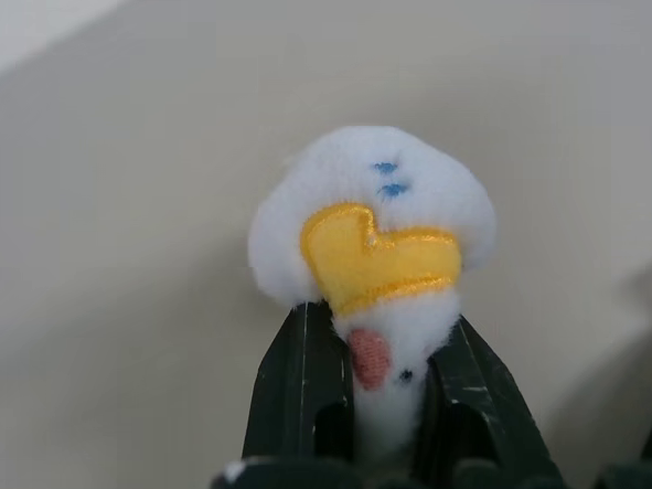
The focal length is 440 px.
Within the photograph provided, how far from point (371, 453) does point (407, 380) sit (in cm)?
1.5

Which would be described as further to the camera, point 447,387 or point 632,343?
point 632,343

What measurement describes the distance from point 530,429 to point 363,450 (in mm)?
25

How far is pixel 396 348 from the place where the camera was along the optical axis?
0.06 meters

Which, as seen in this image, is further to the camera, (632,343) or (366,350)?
(632,343)

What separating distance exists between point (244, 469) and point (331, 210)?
0.136ft

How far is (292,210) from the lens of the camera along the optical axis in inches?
3.15

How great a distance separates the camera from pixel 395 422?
0.07 m

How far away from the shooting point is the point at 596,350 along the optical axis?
0.11 meters

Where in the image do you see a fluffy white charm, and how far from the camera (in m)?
[372,223], 0.071 m

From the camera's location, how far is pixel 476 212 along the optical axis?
0.08 m

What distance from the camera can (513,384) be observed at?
0.07m

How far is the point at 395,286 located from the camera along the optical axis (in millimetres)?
66

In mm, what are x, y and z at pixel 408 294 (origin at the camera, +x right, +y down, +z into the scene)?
(12, 8, 66)

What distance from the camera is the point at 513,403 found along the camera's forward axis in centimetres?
6.2

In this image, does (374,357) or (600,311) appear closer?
(374,357)

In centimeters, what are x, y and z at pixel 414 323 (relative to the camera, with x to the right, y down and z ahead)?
(1.3, 1.2, 6.5)
